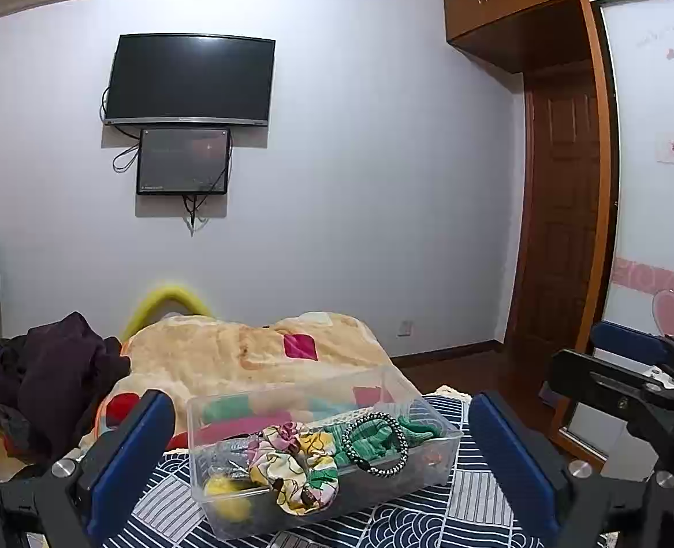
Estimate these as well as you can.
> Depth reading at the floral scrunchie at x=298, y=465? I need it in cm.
25.3 cm
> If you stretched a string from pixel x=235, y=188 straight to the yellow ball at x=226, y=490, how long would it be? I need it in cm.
143.7 cm
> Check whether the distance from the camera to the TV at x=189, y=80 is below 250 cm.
yes
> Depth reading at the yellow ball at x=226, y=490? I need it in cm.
25.3 cm
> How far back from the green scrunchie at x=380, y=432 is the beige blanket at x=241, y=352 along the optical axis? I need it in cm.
50.8 cm
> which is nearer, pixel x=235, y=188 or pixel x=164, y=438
pixel x=164, y=438
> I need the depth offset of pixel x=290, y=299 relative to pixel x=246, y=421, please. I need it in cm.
134.1 cm
